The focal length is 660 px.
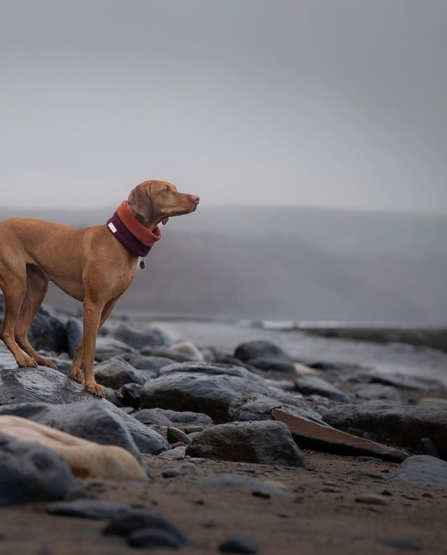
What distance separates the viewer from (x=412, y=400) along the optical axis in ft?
55.0

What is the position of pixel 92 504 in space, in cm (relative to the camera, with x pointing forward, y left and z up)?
(372, 74, -129)

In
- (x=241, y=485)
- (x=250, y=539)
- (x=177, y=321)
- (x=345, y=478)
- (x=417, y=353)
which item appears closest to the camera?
(x=250, y=539)

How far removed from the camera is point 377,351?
35.4 metres

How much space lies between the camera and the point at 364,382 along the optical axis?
19.4 metres

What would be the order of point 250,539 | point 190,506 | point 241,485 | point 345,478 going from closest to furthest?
point 250,539 < point 190,506 < point 241,485 < point 345,478

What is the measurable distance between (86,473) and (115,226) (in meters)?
3.21

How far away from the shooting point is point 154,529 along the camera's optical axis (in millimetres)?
3334

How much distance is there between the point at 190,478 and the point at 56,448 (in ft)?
3.55

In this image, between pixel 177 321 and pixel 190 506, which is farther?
pixel 177 321

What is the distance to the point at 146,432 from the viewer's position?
6688mm

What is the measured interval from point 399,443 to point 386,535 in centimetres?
536

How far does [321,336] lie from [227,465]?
39798 millimetres

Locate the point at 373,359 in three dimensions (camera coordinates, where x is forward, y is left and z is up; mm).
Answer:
(30562, -7000, -3830)

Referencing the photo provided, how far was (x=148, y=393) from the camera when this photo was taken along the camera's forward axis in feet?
31.2

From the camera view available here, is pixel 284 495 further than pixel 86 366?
No

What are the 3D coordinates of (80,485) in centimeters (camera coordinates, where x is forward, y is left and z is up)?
(412, 89, -131)

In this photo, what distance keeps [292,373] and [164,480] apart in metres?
14.4

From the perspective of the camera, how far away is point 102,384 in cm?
1077

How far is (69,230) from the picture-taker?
24.0 ft

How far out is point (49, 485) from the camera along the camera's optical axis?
3904 mm

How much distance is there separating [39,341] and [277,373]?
6.96 meters

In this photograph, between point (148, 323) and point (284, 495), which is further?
point (148, 323)
